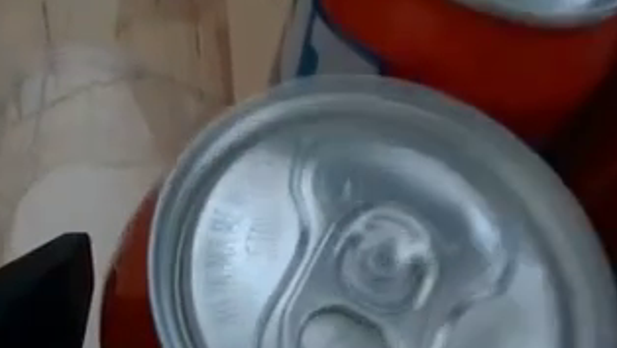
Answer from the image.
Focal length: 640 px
What is the distance between the surface at column 309, row 177 and the upright red can located at column 370, row 282, measured point to point, in centimeters?
=> About 1.5 centimeters, straight-line.
Which is nearer to us in this shot, the surface at column 311, row 175 or the surface at column 244, row 46?
=> It looks like the surface at column 311, row 175 is nearer.
For this image, is the camera closer to the surface at column 199, row 124 or not, when compared with the upright red can located at column 370, row 282?
=> no
Say the depth of the surface at column 124, row 2. I need it in centimeters.
=> Approximately 26.7 centimeters.
Along the viewing direction, how far away is the surface at column 582, row 331, in centimeters?
=> 7.7 centimeters.
Straight-line distance, the surface at column 311, row 175 to the surface at column 582, row 331, in centimeters?
=> Best guess: 3.5 centimeters.
What depth would a depth sensor at the camera report for the surface at column 309, row 177, in centimeters?
=> Its depth is about 8.1 centimeters.
What depth does the camera see the surface at column 187, row 195 at, in centimeters?
=> Its depth is about 7.7 centimeters.
